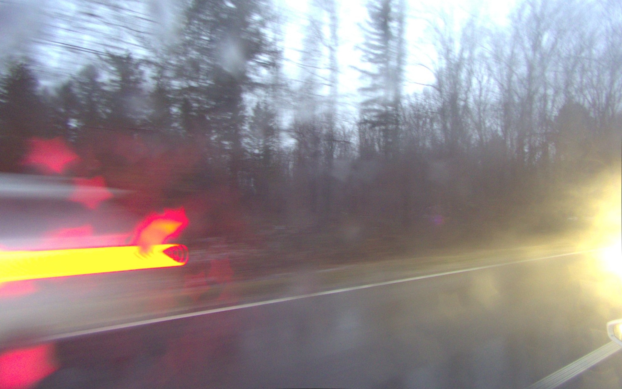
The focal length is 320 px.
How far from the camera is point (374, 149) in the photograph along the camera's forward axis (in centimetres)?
2018

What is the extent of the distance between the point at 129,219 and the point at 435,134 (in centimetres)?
2146

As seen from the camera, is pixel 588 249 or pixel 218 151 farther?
pixel 218 151

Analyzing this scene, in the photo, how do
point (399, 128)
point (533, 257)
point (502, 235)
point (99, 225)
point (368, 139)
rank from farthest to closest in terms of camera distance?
1. point (368, 139)
2. point (399, 128)
3. point (502, 235)
4. point (533, 257)
5. point (99, 225)

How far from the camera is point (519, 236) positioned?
60.0 feet

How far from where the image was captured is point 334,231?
13087 millimetres

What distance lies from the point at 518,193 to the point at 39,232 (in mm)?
24151

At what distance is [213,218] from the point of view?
268 centimetres

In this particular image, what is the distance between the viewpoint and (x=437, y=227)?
14.9 metres

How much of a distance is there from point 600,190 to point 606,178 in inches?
52.9

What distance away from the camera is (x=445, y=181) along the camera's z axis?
19.0m

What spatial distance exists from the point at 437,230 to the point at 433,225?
0.54 metres

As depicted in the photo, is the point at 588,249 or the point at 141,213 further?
the point at 588,249

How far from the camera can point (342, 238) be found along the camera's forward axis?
1272 cm

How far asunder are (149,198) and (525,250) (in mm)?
11477

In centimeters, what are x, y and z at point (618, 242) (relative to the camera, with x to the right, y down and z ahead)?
(1204, 173, 1258)

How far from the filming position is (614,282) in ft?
19.3

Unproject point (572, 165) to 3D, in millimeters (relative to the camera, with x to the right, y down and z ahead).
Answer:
(25277, -2946, 31126)

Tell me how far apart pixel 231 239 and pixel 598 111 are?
41.9 m

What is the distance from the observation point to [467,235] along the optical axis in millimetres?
16283

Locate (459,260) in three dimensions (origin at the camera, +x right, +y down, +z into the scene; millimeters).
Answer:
(3924, 1646, 8560)

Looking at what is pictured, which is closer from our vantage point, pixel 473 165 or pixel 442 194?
pixel 442 194

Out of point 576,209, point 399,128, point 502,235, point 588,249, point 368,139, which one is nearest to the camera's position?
point 588,249
